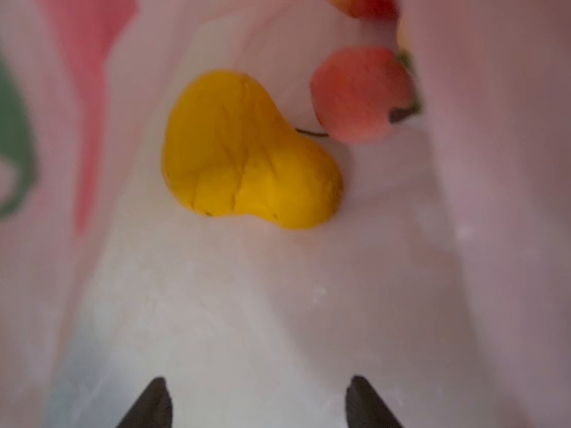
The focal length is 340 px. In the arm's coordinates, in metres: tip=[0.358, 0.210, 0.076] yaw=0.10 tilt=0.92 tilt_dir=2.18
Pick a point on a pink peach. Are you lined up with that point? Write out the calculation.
Pink peach: pixel (359, 95)
Where the gripper would land if lowered straight down: (335, 366)
Error right in the image ≈ 0.026 m
Error up in the image ≈ 0.100 m
Image right, in the arm's axes = (cos(yaw), sin(yaw)) = (cos(0.10), sin(0.10)) = (0.995, 0.100)
Image up, in the arm's axes = (-sin(yaw), cos(yaw)) = (-0.100, 0.995)
Move = error right × image right + error up × image up = 0.026 × (0.995, 0.100) + 0.100 × (-0.100, 0.995) = (0.016, 0.102) m
Target = tip + move = (0.358, 0.210) + (0.016, 0.102) = (0.374, 0.312) m
Length of the move = √(0.016² + 0.102²) = 0.103 m
Lined up (within 0.02 m)? 0.103 ≥ 0.02, so no
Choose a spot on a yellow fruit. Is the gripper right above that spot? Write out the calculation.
Yellow fruit: pixel (245, 156)
Where the gripper would land if lowered straight down: (335, 366)
Error right in the image ≈ -0.020 m
Error up in the image ≈ 0.080 m
Image right, in the arm's axes = (cos(yaw), sin(yaw)) = (cos(0.10), sin(0.10)) = (0.995, 0.100)
Image up, in the arm's axes = (-sin(yaw), cos(yaw)) = (-0.100, 0.995)
Move = error right × image right + error up × image up = -0.020 × (0.995, 0.100) + 0.080 × (-0.100, 0.995) = (-0.028, 0.078) m
Target = tip + move = (0.358, 0.210) + (-0.028, 0.078) = (0.330, 0.288) m
Length of the move = √((-0.028)² + 0.078²) = 0.083 m
Lined up (within 0.02 m)? 0.083 ≥ 0.02, so no
